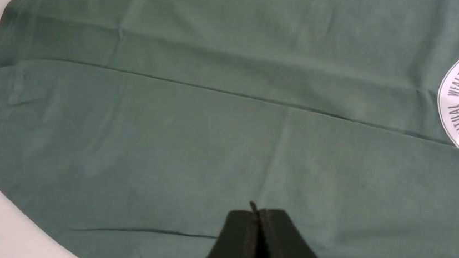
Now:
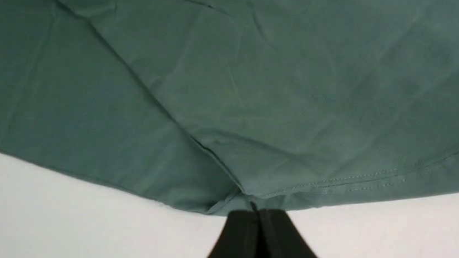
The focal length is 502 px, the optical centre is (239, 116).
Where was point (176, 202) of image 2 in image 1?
hidden
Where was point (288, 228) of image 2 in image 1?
on the gripper
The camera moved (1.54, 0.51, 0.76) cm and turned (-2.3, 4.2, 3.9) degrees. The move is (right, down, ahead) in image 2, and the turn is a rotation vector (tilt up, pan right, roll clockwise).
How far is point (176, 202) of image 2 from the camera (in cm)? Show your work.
Same point in image 1: hidden, so can't triangulate
Depth ≈ 34.7 cm
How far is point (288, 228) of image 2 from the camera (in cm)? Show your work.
Same point in image 1: it moves with the camera, so can't triangulate
Depth ≈ 10.3 cm
